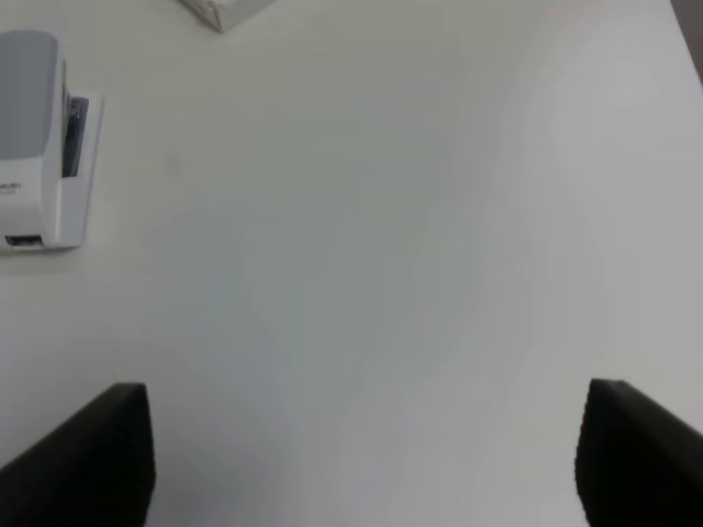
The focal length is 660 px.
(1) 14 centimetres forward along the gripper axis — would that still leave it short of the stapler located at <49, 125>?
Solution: Yes
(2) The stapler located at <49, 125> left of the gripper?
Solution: Yes
